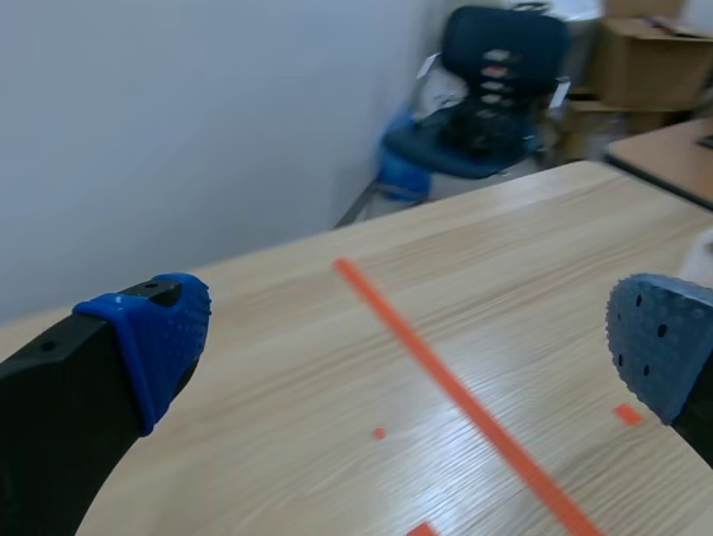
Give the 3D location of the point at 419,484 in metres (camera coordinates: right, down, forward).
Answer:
(0.048, 0.164, 0.372)

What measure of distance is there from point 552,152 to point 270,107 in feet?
4.741

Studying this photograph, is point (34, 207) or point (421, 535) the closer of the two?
point (421, 535)

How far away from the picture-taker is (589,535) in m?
0.339

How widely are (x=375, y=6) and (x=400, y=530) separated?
1.460 m

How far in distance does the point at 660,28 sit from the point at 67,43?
2016 mm

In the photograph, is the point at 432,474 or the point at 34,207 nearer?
the point at 432,474

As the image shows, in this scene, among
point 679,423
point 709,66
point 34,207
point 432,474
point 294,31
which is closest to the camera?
point 679,423

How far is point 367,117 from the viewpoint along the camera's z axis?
1.651 meters

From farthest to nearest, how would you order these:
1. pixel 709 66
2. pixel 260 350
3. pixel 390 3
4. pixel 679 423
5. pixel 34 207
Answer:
pixel 709 66, pixel 390 3, pixel 34 207, pixel 260 350, pixel 679 423

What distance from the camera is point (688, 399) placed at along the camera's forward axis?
0.086 m

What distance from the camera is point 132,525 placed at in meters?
0.348

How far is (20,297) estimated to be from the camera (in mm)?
790

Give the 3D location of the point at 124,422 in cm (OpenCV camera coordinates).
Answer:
(-4.2, 2.8, 8.9)

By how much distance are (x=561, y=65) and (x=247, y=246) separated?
1161 mm

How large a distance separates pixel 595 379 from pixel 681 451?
87 millimetres

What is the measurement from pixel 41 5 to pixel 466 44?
4.298ft

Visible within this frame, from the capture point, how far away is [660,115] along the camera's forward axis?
1.958 metres

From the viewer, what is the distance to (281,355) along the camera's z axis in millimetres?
475

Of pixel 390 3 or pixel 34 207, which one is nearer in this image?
pixel 34 207

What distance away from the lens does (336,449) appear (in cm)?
39.6

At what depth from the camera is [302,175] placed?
1.419 m

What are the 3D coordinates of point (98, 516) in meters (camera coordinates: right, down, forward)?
(-0.183, 0.177, 0.353)
